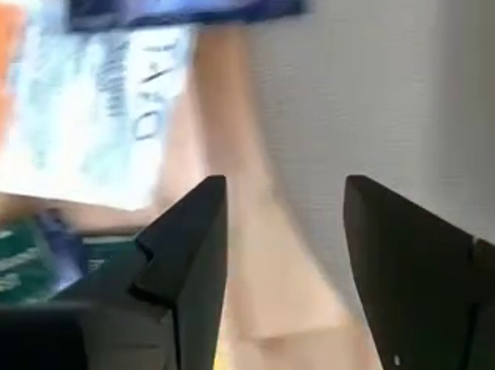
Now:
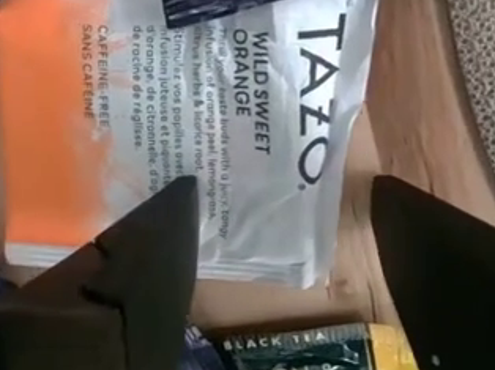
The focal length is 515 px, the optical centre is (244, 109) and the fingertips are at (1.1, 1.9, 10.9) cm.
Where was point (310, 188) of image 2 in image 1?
[143, 141]
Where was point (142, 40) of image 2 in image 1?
[47, 37]
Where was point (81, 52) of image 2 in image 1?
[6, 39]
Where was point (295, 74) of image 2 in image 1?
[139, 71]
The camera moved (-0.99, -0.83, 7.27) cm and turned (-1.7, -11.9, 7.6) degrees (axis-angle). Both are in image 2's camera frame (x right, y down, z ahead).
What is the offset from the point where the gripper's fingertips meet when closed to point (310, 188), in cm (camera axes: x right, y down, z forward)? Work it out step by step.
Match in image 1: (143, 141)
Lens distortion: small
Corrected for the turn = (143, 141) rotated by (1.7, 11.9, -7.6) degrees = (255, 131)
Disparity in y = 131 - 188 = -57 px
Pixels from centre = 131 - 109 = 22 px
Depth = (focal length · move down - pixels from centre · move ahead) / disparity = (515 · (-0.83) - 22 · 7.27) / (-57) = (-427.45 - 159.94) / (-57) = -587.39 / (-57) = 10.3 cm
Right of the camera = (x - centre x) · depth / focal length = (310 - 244) · 10.3 / 515 = 1.3 cm
Down from the camera = (y - centre y) · depth / focal length = (188 - 109) · 10.3 / 515 = 1.6 cm
From the fingertips = (right, down, depth) - fingertips = (1.3, 1.6, 10.3) - (1.1, 1.9, 10.9) = (0.2, -0.3, -0.6) cm
Would closing now pinch that exact spot? yes
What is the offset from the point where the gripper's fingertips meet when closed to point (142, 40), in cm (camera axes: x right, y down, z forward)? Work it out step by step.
Match in image 1: (47, 37)
Lens distortion: small, but the shift is too small to rely on once the turn is undone
Depth ≈ 10.2 cm
Right of the camera = (x - centre x) · depth / focal length = (142 - 244) · 10.2 / 515 = -2.0 cm
Down from the camera = (y - centre y) · depth / focal length = (40 - 109) · 10.2 / 515 = -1.4 cm
From the fingertips = (right, down, depth) - fingertips = (-2.0, -1.4, 10.2) - (1.1, 1.9, 10.9) = (-3.1, -3.3, -0.7) cm
Would closing now pinch that exact spot? no
